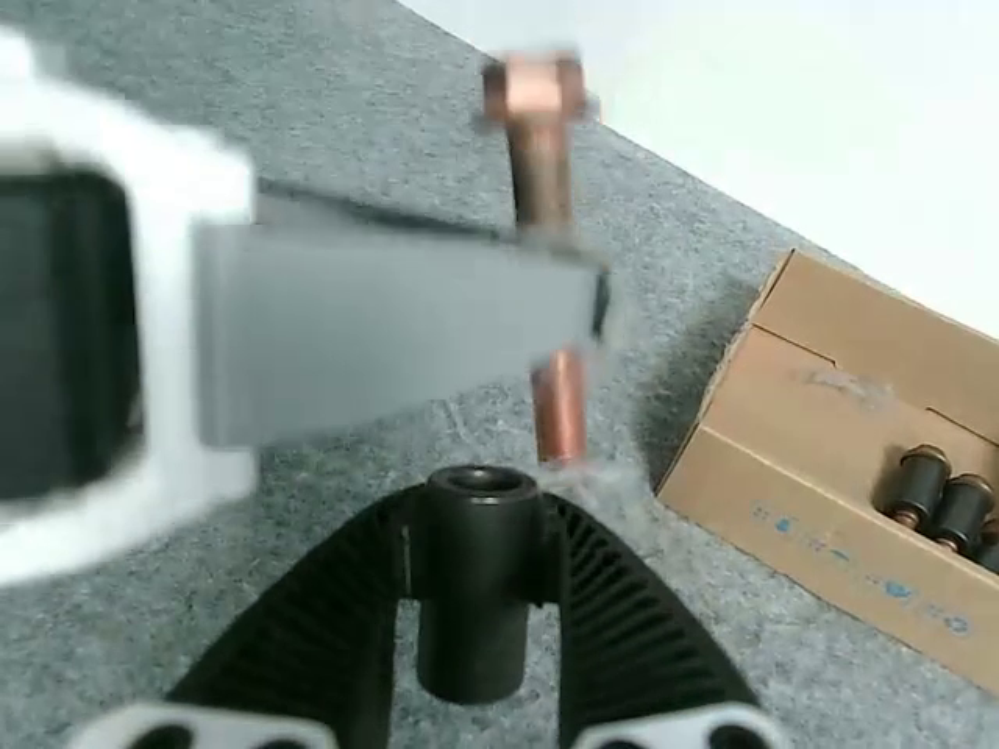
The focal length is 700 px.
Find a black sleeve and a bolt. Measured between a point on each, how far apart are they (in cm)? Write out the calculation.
Black sleeve: pixel (473, 584), depth ≈ 11.6 cm
Bolt: pixel (543, 172), depth ≈ 11.5 cm
Offset in the image plane ≈ 6.8 cm
Depth offset = 11.6 - 11.5 = 0.1 cm
Total distance = √(offset in the image plane² + depth offset²) = √(6.8² + 0.1²) = 6.8 cm
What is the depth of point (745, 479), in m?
0.263
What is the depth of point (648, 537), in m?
0.281
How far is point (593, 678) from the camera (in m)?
0.086
